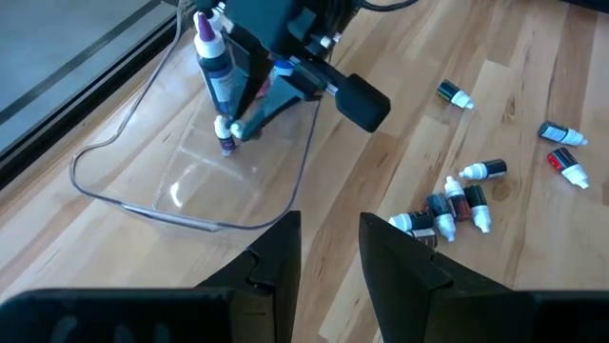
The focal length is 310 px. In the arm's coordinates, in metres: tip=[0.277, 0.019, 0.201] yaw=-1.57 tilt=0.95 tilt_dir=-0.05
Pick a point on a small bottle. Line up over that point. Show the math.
Small bottle: at (555, 132)
Going straight down, the gripper lands at: (306, 320)
Error right in the picture ≈ 0.291 m
Error up in the picture ≈ 0.195 m
Picture right, in the arm's axes = (cos(yaw), sin(yaw)) = (cos(-1.57), sin(-1.57)) = (0.001, -1.000)
Picture up, in the arm's axes = (-sin(yaw), cos(yaw)) = (1.000, 0.001)
Move = error right * picture right + error up * picture up = 0.291 * (0.001, -1.000) + 0.195 * (1.000, 0.001) = (0.195, -0.291) m
New position = tip + move = (0.277, 0.019) + (0.195, -0.291) = (0.472, -0.272) m
Length of the move = sqrt(0.195^2 + (-0.291)^2) = 0.350 m
Lined up to begin with (within 0.02 m)? 0.350 >= 0.02, so no
